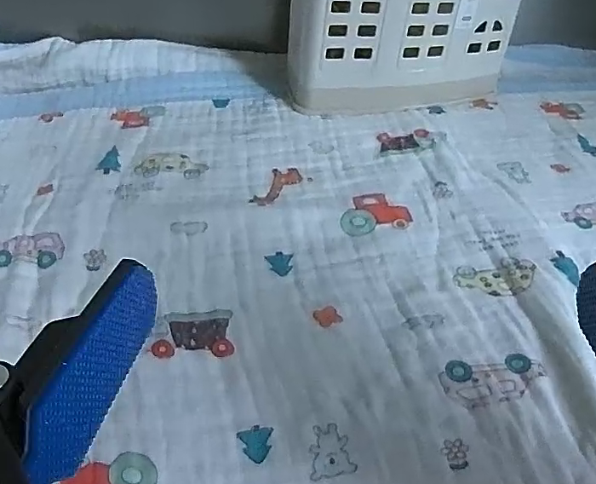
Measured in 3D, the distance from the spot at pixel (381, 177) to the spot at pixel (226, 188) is 10.4 cm.
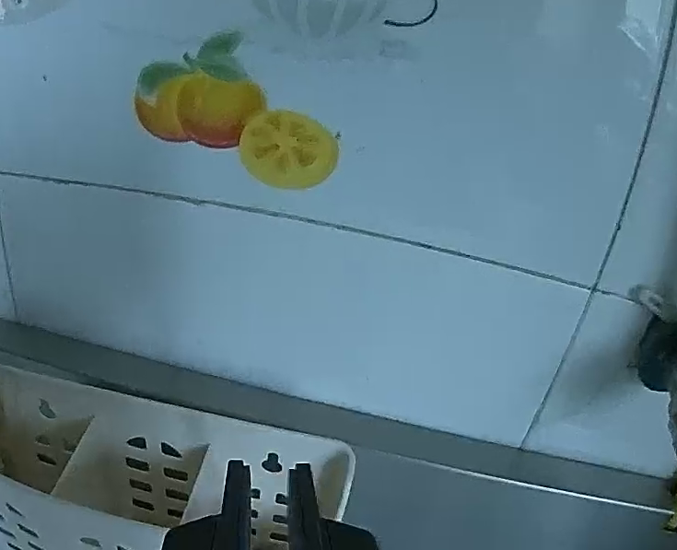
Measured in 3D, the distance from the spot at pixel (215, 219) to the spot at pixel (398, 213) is 8.9 cm.
